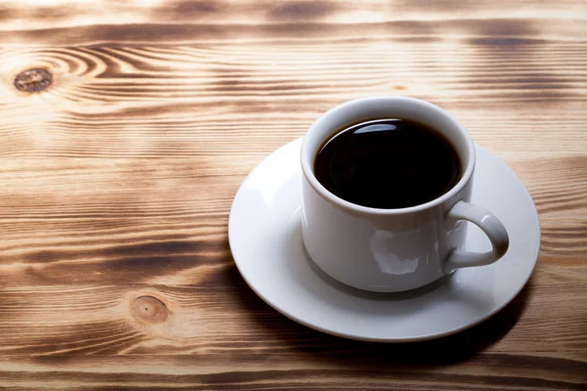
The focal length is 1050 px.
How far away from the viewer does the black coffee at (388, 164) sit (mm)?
498mm

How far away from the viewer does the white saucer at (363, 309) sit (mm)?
485mm

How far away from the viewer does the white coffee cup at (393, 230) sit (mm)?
459mm

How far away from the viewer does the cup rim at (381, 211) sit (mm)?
452mm

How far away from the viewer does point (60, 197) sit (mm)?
571mm

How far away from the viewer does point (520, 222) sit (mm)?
514mm

